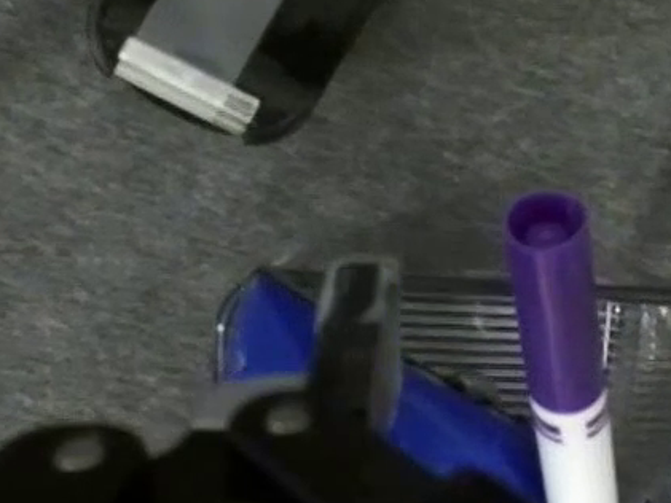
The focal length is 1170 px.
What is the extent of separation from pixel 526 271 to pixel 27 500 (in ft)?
0.313

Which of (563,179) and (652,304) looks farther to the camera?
(563,179)

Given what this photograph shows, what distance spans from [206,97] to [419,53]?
78 millimetres

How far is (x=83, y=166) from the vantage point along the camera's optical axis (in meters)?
0.282

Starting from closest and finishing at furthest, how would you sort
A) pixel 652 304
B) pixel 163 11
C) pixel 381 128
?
pixel 163 11 → pixel 652 304 → pixel 381 128

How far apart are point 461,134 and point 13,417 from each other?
12.5cm

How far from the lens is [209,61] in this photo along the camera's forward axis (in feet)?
0.691

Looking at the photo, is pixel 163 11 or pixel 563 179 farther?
pixel 563 179

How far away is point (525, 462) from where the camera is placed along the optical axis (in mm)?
242

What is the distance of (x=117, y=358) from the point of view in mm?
291

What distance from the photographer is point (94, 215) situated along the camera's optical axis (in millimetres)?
284

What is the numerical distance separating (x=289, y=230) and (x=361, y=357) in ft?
0.504

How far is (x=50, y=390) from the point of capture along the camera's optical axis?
0.958 feet

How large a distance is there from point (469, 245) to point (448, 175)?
0.059ft

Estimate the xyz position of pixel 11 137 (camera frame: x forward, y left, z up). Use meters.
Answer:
(0.282, 0.073, 0.027)

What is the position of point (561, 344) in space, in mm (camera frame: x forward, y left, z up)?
(191, -37, -15)

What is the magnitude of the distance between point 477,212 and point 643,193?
4.1 centimetres

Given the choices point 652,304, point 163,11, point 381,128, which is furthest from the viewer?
point 381,128

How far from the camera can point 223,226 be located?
0.930 ft

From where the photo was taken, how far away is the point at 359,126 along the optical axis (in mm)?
278

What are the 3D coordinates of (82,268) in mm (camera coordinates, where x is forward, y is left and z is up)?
(287, 58, -4)

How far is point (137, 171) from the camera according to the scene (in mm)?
282
